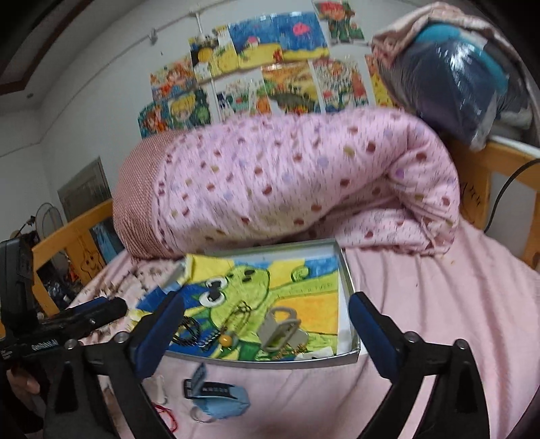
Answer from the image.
What's the z-distance of point <259, 319> from the camera?
About 0.306 m
So how far away from us is point <257, 158> in this picture?
About 0.398 m
What depth would a depth sensor at the camera report for point <111, 184>?
About 1.201 m
